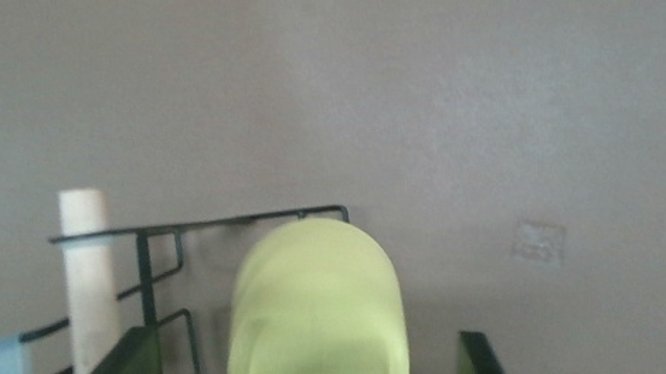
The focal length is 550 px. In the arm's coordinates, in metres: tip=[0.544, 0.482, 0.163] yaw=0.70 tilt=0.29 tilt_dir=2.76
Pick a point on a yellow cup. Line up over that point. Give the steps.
Yellow cup: at (318, 343)
Spot straight below the gripper: (312, 345)
Gap right in the image ≈ 0.001 m
Gap up in the image ≈ 0.000 m
Image right, in the arm's axes = (cos(yaw), sin(yaw)) = (cos(0.70), sin(0.70)) = (0.765, 0.644)
Image up, in the arm's axes = (-sin(yaw), cos(yaw)) = (-0.644, 0.765)
Move = gap right × image right + gap up × image up = 0.001 × (0.765, 0.644) + 0.000 × (-0.644, 0.765) = (0.001, 0.001) m
New position = tip + move = (0.544, 0.482) + (0.001, 0.001) = (0.545, 0.483) m
Length of the move = √(0.001² + 0.001²) = 0.001 m
Lined up already (within 0.02 m)? 0.001 < 0.02, so yes
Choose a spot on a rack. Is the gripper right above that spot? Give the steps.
Rack: at (162, 274)
Spot straight below the gripper: (312, 345)
Gap right in the image ≈ -0.130 m
Gap up in the image ≈ 0.006 m
Image right, in the arm's axes = (cos(yaw), sin(yaw)) = (cos(0.70), sin(0.70)) = (0.765, 0.644)
Image up, in the arm's axes = (-sin(yaw), cos(yaw)) = (-0.644, 0.765)
Move = gap right × image right + gap up × image up = -0.130 × (0.765, 0.644) + 0.006 × (-0.644, 0.765) = (-0.103, -0.079) m
New position = tip + move = (0.544, 0.482) + (-0.103, -0.079) = (0.441, 0.403) m
Length of the move = √((-0.103)² + (-0.079)²) = 0.130 m
Lined up (within 0.02 m)? 0.130 ≥ 0.02, so no
